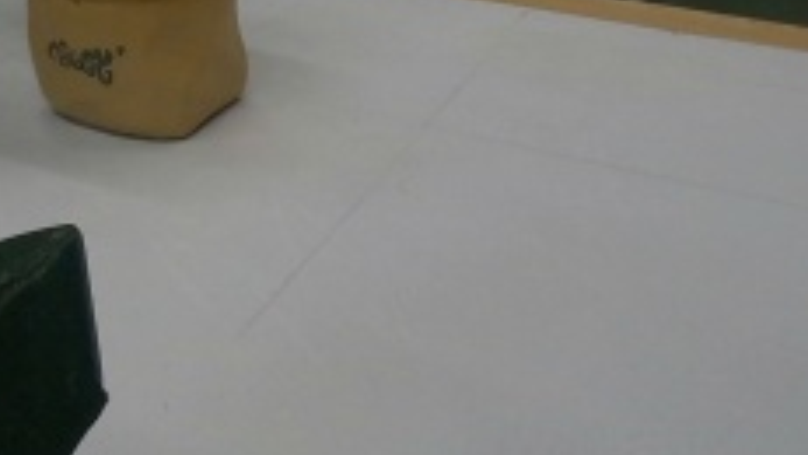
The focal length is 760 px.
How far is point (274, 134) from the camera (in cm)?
30.4
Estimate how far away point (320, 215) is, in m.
0.26
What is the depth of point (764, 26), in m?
0.45
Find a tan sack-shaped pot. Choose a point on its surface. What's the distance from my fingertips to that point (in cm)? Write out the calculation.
Where the fingertips would meet: pixel (464, 275), depth ≈ 11.2 cm
Tan sack-shaped pot: pixel (134, 29), depth ≈ 27.2 cm
Ahead = object depth − fingertip depth = 27.2 − 11.2 = 16.0 cm
Right of the fingertips ≈ -10.5 cm
Down from the fingertips ≈ -7.9 cm
Total distance = √(ahead² + right² + down²) = √(16.0² + (-10.5)² + (-7.9)²) = 20.7 cm
